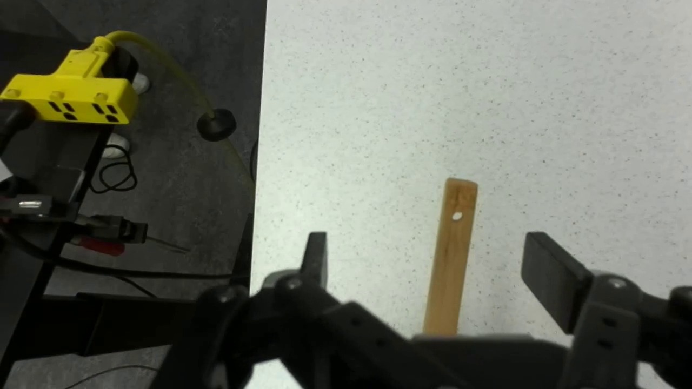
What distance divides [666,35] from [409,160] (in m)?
0.265

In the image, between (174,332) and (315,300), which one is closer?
(315,300)

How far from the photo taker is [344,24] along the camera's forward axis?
39.6cm

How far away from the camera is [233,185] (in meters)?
1.256

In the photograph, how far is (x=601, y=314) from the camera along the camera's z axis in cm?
9.4

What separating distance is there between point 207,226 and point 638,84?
1.124 metres

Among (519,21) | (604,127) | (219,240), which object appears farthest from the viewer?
(219,240)

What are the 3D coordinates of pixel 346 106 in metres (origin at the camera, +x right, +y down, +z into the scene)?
(-0.001, -0.083, 0.370)

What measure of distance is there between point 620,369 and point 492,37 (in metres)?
0.364

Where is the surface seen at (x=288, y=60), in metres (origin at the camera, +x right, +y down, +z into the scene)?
(-0.058, -0.132, 0.389)

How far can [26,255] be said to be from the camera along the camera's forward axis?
0.345 m

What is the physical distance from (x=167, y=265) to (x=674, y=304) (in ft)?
4.175

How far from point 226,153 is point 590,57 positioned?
1117mm

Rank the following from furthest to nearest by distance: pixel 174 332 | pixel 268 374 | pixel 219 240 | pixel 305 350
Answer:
pixel 219 240 > pixel 174 332 > pixel 268 374 > pixel 305 350

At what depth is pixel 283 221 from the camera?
0.340 meters

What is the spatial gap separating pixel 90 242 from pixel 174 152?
0.922m

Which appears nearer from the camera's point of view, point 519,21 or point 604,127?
point 604,127

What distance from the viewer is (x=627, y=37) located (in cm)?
36.7

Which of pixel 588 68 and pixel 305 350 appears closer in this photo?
pixel 305 350

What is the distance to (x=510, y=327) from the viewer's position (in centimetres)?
30.2

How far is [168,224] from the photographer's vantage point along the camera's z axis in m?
1.234

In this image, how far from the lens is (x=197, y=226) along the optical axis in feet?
4.010

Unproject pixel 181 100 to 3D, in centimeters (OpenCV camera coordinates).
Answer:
(-57.1, -32.6, 136.9)
